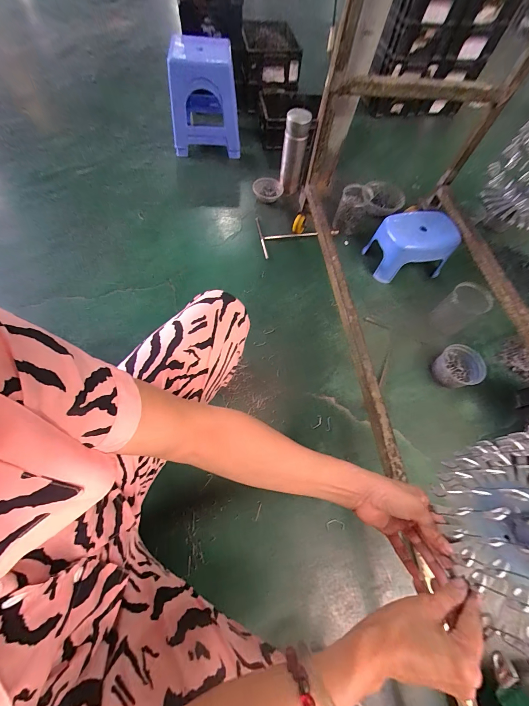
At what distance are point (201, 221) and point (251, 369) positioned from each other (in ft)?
1.959

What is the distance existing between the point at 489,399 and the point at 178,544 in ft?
2.828

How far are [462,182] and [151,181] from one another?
1225 mm

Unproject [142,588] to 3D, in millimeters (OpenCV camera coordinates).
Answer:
(-172, 331, 385)

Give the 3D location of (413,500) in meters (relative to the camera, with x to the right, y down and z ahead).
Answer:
(0.176, 0.174, 0.324)

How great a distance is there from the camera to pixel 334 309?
0.866 m

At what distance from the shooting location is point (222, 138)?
1.148m

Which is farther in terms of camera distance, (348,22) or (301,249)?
(301,249)

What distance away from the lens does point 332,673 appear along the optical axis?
23.6 centimetres

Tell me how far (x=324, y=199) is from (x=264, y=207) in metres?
0.305

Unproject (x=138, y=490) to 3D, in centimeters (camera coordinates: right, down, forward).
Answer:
(-20.8, 22.6, 45.0)

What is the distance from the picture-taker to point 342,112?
0.883 m

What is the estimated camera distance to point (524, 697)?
489 millimetres

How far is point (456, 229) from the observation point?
862mm

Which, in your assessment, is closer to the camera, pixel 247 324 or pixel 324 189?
pixel 247 324

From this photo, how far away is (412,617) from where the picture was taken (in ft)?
0.837

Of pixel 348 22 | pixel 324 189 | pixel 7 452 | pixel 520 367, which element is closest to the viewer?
pixel 7 452

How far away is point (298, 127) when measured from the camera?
93.0 centimetres

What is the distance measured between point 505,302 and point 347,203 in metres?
0.580

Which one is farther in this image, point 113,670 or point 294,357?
point 294,357

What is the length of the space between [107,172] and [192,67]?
49.6 centimetres

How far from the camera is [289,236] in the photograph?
1.004m

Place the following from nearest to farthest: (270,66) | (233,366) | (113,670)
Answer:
(113,670) < (233,366) < (270,66)
